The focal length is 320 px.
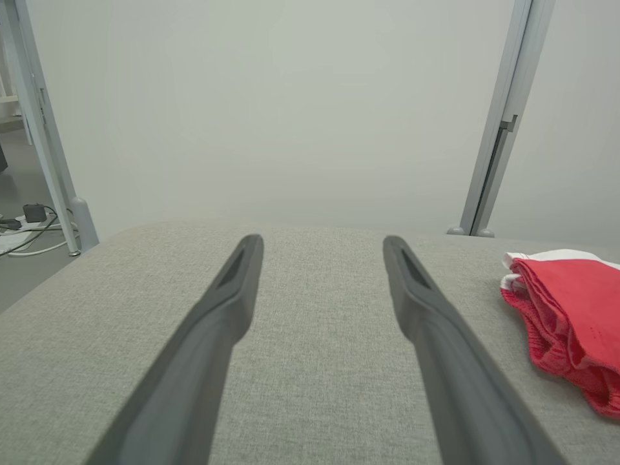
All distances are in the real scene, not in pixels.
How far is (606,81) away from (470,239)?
482 millimetres

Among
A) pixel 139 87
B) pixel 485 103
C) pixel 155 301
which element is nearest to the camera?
pixel 155 301

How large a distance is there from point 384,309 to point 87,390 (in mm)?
237

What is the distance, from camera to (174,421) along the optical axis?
0.181ft

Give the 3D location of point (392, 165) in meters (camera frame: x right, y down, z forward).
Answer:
(0.187, -0.151, 0.697)

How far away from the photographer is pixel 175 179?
2.618ft

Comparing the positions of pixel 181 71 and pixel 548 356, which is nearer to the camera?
pixel 548 356

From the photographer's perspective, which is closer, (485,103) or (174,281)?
(174,281)

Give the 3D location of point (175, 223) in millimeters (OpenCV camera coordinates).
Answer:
(-206, -14, 504)

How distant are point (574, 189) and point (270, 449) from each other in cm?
80.3

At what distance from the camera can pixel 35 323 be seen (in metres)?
0.296

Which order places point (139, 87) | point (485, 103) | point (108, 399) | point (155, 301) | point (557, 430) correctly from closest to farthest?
point (557, 430)
point (108, 399)
point (155, 301)
point (485, 103)
point (139, 87)

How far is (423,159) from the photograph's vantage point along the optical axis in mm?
679

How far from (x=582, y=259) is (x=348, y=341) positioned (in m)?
0.232

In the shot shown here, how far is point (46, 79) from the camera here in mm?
726

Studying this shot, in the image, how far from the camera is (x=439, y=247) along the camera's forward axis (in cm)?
40.5

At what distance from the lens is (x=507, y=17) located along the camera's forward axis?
1.745 feet

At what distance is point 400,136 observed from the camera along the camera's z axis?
66.4 centimetres

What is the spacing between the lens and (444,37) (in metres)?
0.564

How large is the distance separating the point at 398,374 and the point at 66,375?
24.4 cm

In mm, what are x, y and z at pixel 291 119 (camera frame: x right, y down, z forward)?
(-39, -246, 684)

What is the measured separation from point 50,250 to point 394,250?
144.1 centimetres

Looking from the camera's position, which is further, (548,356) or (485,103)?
(485,103)
